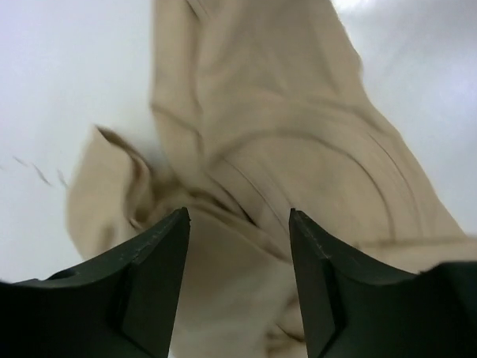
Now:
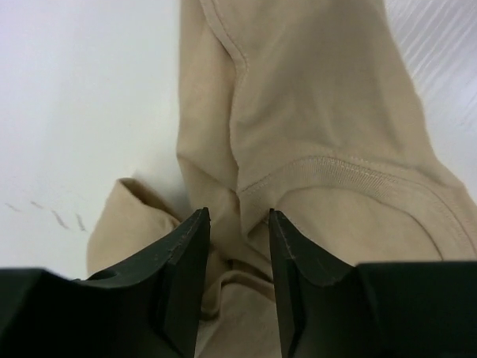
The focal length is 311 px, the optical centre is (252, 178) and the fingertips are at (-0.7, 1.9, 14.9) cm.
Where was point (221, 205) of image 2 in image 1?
[187, 146]
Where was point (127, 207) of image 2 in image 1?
[103, 161]
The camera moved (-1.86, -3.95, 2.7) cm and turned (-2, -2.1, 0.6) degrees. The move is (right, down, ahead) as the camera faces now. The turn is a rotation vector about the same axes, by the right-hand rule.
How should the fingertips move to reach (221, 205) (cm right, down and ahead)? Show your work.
Same point in image 1: (187, 146)
Lens distortion: small
Corrected for the turn = (187, 146) rotated by (2, 2.1, -0.6) degrees = (198, 136)
Shift in y = 136 - 205 = -69 px
Pixels from centre = 136 - 178 = -42 px
Depth = (focal length · move down - pixels from centre · move ahead) / shift = (311 · (-3.95) - (-42) · 2.7) / (-69) = (-1228.45 - (-113.4)) / (-69) = -1115.05 / (-69) = 16.2 cm
Right of the camera = (x - centre x) · depth / focal length = (221 - 252) · 16.2 / 311 = -1.6 cm
Down from the camera = (y - centre y) · depth / focal length = (205 - 178) · 16.2 / 311 = 1.4 cm
Offset = (right, down, depth) - fingertips = (-1.6, 1.4, 16.2) - (-0.7, 1.9, 14.9) = (-0.9, -0.5, 1.3) cm
Is that point where the fingertips would close? maybe
